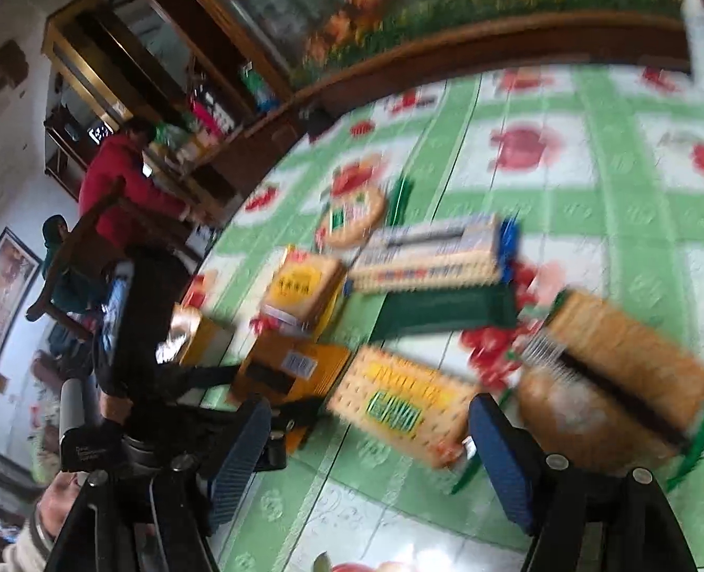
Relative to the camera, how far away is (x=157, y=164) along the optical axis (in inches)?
69.26

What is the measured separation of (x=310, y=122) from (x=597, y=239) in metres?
0.534

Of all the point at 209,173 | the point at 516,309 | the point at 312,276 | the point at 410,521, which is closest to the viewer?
the point at 410,521

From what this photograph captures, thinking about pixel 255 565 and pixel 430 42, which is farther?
pixel 430 42

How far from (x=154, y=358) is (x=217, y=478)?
8.6cm

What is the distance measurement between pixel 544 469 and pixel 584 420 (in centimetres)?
5.1

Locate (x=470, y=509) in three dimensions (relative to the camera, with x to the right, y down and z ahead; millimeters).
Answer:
(58, 110, 124)

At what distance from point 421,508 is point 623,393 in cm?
11.4

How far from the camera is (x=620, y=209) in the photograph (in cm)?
17.0

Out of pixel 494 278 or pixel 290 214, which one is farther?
pixel 290 214

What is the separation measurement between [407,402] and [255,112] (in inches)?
64.55

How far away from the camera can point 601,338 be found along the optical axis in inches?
4.23

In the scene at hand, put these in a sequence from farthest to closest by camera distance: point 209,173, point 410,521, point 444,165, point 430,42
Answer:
point 209,173 → point 430,42 → point 444,165 → point 410,521

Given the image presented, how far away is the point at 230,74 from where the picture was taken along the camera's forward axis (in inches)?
49.04

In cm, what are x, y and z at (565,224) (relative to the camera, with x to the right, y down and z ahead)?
(15.1, -4.7, 19.2)

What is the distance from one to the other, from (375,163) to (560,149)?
221 millimetres

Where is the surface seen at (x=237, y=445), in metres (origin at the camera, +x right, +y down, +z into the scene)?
(-0.033, 0.045, 0.081)

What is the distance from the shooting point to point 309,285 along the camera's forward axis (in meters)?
0.261

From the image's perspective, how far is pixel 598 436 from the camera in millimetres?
87

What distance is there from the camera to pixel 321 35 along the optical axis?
1007 mm

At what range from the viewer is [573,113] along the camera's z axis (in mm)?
255

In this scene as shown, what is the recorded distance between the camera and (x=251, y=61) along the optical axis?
1140 millimetres

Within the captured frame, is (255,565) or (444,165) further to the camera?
(444,165)
